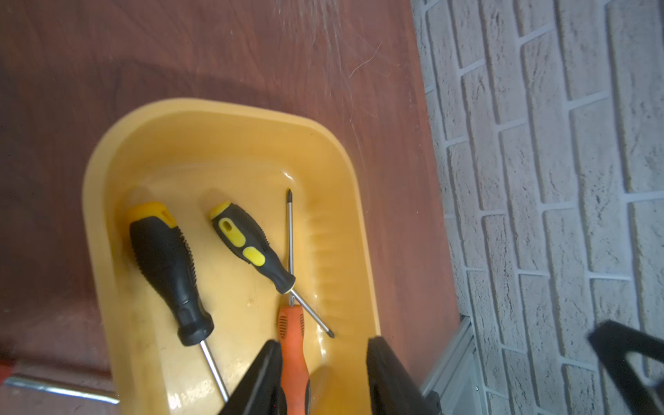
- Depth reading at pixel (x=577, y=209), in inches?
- 14.7 inches
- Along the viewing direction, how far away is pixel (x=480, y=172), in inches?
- 18.1 inches
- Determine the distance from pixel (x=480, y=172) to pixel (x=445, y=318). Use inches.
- 10.9 inches
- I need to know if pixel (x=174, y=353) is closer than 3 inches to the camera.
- no
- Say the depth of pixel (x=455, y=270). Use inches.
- 20.9 inches
